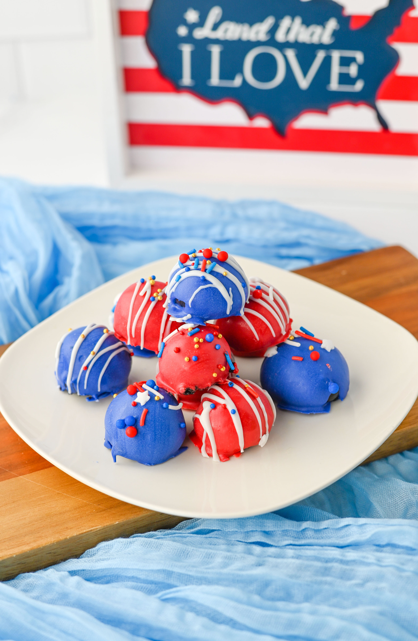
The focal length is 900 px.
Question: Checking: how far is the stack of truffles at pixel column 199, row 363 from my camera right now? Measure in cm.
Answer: 38.5 cm

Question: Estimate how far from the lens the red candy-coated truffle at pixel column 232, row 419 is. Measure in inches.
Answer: 14.9 in

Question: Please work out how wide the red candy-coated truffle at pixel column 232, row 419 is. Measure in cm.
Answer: 3.8 cm

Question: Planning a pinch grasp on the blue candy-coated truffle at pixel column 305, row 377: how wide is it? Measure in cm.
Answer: 4.0 cm

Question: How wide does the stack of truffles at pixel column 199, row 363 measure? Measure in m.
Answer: 0.125 m

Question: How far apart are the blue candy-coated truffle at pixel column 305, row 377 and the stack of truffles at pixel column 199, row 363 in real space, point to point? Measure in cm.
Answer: 5.0 cm

